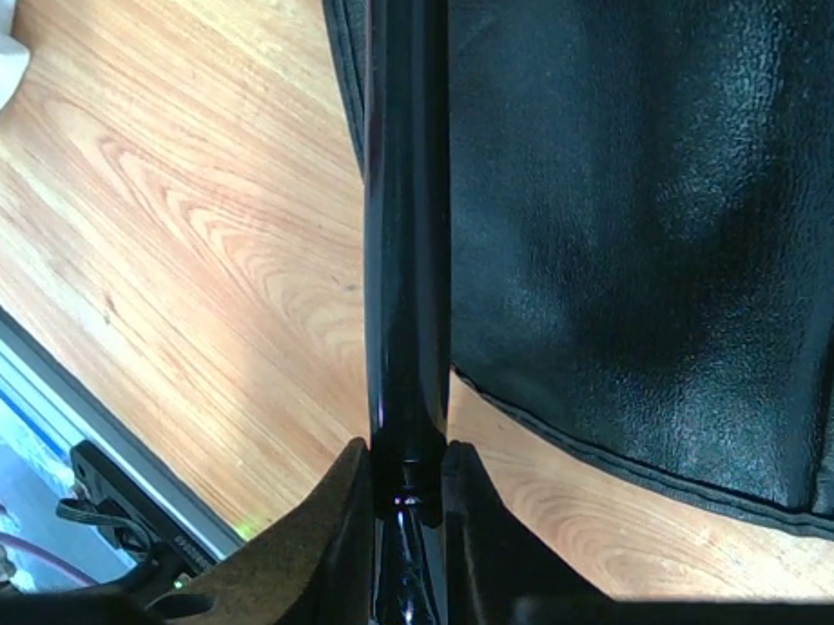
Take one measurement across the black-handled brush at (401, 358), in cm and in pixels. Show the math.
Physical size ≈ 1.3 cm
Edge pixels: (368, 358), (448, 358)
Size in pixels = 448 − 368 = 80 px
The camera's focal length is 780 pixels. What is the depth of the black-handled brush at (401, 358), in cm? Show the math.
Depth = focal length × physical size ÷ size in pixels = 780 × 1.3 ÷ 80 = 12.7 cm
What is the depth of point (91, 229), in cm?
28.7
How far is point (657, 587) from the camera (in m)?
0.191
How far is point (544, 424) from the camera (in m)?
0.177
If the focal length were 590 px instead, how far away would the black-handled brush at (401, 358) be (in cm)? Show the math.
Depth = focal length × physical size ÷ size in pixels = 590 × 1.3 ÷ 80 = 9.6 cm
